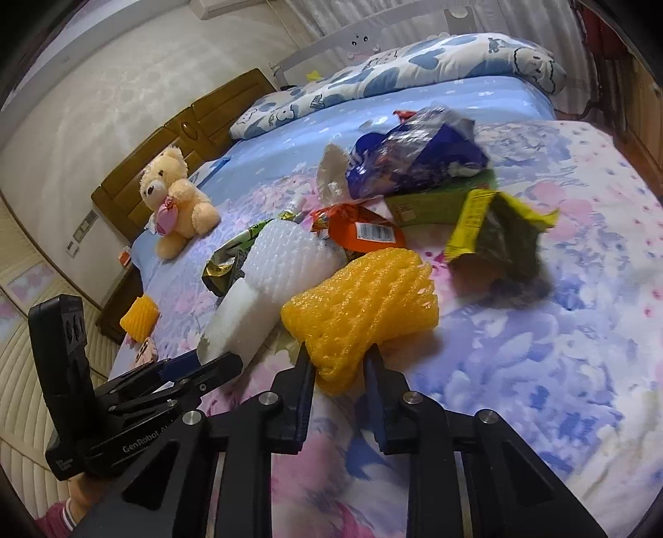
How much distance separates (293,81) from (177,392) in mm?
2420

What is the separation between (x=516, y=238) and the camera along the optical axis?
10.2 centimetres

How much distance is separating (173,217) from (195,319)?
0.902 ft

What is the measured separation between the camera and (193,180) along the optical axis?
1405 millimetres

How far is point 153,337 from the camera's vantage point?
0.32 meters

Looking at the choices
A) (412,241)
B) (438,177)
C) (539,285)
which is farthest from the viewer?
(412,241)

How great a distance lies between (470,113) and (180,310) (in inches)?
22.55

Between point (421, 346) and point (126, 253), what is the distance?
200.1 centimetres

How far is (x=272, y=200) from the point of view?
378mm

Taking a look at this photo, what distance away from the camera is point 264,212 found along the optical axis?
1.197ft

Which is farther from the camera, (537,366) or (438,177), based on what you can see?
(438,177)

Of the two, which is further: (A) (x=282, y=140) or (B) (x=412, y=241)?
(A) (x=282, y=140)

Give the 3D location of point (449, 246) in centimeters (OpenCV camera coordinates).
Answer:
(6.9, -2.3, 14.5)

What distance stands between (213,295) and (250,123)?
1757mm

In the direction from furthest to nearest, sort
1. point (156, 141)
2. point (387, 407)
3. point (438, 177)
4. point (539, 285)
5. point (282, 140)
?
point (156, 141)
point (282, 140)
point (438, 177)
point (539, 285)
point (387, 407)

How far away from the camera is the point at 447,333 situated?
0.437 feet

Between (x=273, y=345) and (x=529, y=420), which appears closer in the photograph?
(x=529, y=420)

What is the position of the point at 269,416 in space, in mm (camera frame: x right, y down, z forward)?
(-21, 41, 69)

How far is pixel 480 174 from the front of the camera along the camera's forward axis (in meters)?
0.14

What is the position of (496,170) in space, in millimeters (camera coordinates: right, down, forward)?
(150, -107, 189)

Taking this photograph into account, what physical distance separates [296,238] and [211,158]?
6.507 ft

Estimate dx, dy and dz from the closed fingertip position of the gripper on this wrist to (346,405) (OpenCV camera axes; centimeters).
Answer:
(0.4, 3.4, 0.7)

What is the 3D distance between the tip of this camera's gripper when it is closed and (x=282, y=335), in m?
0.08

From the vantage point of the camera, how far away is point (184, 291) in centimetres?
34.9

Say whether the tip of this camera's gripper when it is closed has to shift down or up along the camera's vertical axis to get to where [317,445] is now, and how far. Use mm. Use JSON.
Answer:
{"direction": "down", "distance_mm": 58}

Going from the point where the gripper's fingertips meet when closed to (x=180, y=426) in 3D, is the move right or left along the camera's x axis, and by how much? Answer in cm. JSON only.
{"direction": "left", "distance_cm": 4.8}

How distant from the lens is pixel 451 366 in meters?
0.12
